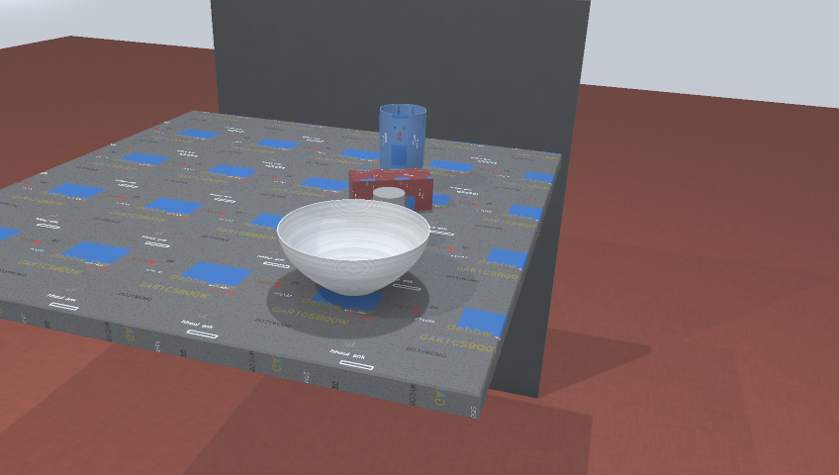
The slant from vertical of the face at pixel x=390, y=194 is 88°.
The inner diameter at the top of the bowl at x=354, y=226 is 18 cm.
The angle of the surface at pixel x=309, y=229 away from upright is 31°.
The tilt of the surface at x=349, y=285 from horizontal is 49°.
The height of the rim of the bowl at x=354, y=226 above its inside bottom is 7 cm.
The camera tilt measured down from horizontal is 24°.
